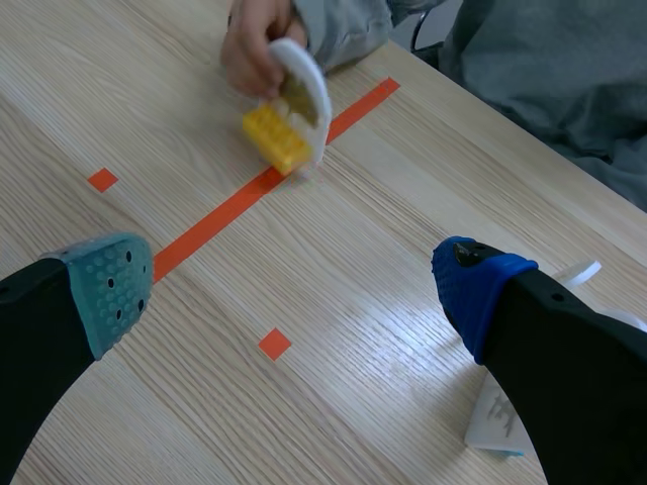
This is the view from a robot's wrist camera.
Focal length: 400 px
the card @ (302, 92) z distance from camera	14 in.
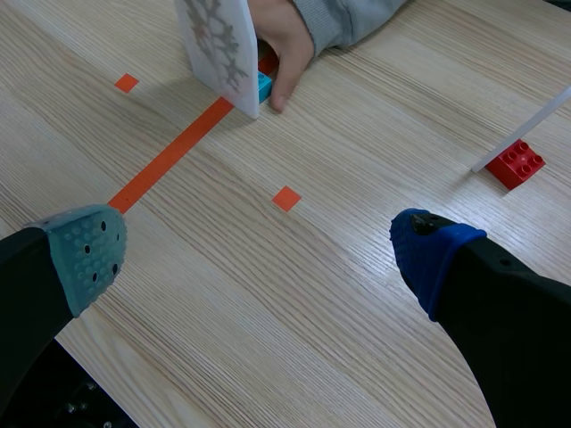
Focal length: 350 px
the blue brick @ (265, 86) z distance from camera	14 in.
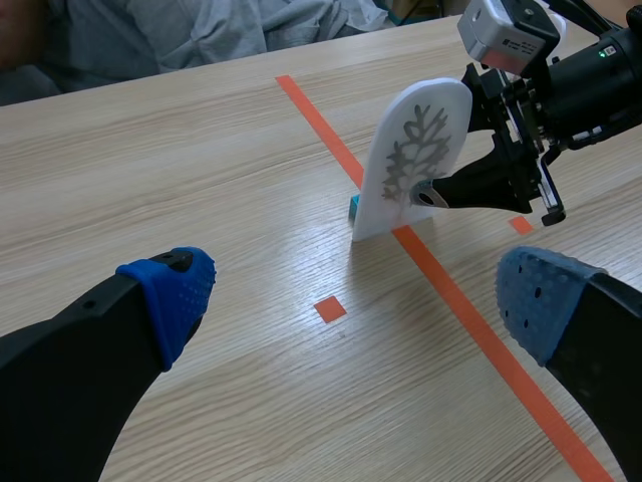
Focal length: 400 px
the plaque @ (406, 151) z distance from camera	12 in.
